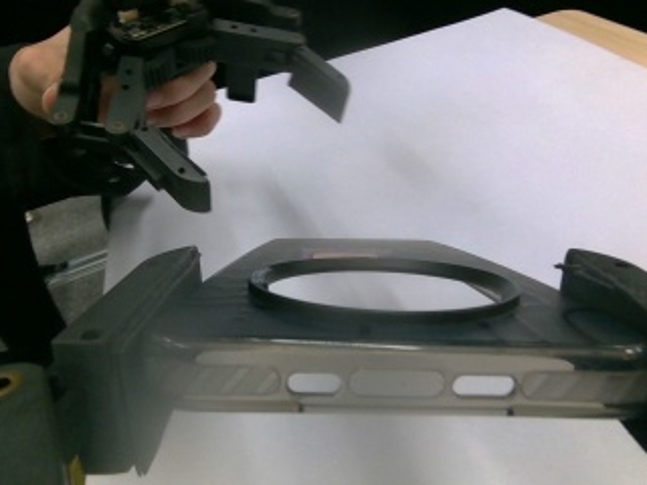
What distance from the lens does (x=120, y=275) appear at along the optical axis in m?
0.324

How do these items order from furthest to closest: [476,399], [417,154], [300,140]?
[300,140]
[417,154]
[476,399]

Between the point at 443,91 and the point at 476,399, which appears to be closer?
the point at 476,399

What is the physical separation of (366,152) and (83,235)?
1.702 m

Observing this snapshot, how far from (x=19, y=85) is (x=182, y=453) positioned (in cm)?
22.5

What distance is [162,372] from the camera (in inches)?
2.67

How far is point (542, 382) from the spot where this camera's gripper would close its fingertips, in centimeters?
5.3

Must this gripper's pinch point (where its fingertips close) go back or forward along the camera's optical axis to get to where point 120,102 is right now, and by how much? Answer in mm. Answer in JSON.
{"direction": "forward", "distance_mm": 77}

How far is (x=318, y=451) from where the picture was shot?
207mm

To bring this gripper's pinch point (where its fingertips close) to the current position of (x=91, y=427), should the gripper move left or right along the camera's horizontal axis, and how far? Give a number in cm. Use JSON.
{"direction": "left", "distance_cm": 4.7}

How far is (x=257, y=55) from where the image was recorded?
0.229m

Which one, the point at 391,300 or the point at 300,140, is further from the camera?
the point at 300,140

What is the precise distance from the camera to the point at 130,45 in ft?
0.661

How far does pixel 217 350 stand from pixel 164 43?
0.636 ft

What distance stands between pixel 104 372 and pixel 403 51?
0.522m

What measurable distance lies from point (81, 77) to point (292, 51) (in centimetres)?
9.9

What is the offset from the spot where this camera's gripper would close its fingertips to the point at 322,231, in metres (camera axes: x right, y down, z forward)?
(-0.013, -0.016, 0.202)

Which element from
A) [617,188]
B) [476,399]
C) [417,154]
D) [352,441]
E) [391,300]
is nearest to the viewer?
[476,399]

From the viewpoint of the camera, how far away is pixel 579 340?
0.219ft

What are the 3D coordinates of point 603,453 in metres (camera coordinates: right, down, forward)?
(0.120, 0.090, 0.182)

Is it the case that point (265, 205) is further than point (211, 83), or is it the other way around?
point (265, 205)

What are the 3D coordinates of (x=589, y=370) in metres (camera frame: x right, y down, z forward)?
(0.040, 0.019, 0.064)

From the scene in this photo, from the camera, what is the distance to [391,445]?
0.664ft

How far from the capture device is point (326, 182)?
13.88 inches

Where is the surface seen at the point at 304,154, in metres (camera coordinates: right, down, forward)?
(-0.016, -0.077, 0.387)

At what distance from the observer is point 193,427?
22.9 centimetres

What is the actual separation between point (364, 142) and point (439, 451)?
0.262m
